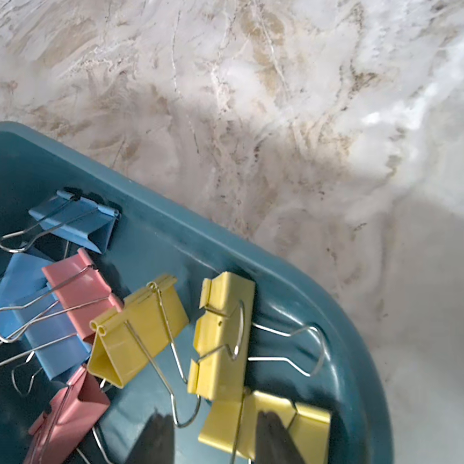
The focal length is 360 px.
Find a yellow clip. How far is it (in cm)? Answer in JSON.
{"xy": [155, 315], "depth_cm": 16.9}
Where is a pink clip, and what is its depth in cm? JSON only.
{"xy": [87, 286], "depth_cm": 20.6}
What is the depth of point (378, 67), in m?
0.180
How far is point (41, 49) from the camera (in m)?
0.299
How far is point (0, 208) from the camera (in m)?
0.221
